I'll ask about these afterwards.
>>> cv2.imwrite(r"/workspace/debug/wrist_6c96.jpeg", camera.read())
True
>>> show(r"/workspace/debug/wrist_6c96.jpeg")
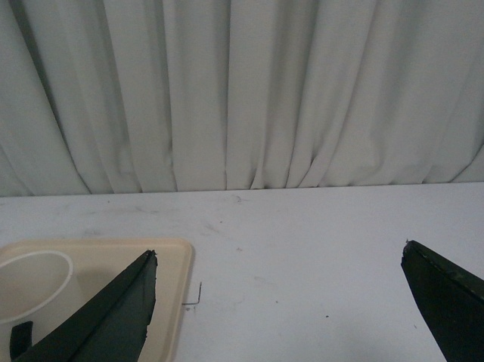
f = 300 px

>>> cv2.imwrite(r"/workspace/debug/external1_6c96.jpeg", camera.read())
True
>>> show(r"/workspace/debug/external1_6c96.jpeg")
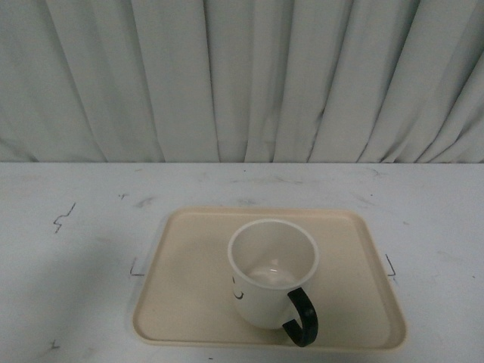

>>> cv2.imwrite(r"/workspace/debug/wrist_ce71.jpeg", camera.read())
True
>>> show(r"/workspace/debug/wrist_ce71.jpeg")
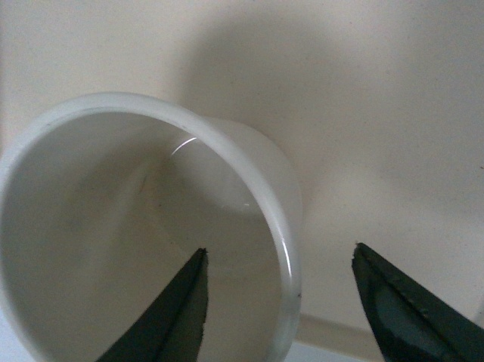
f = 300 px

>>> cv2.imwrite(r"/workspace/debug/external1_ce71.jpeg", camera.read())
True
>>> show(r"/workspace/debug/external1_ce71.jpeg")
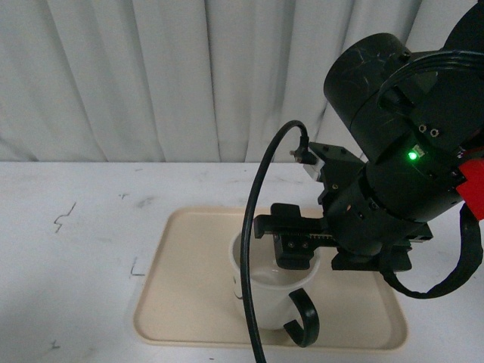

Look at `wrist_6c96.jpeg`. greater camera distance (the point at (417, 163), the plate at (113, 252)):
The point at (417, 163).
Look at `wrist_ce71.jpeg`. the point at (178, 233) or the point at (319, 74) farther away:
The point at (178, 233).
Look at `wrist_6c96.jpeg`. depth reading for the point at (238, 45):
447mm.
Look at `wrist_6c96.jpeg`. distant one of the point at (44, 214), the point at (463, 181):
The point at (463, 181).
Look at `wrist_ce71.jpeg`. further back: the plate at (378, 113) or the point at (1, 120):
The point at (1, 120).
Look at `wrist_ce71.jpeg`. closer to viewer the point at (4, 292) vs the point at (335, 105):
The point at (4, 292).
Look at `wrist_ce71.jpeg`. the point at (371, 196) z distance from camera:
148mm.
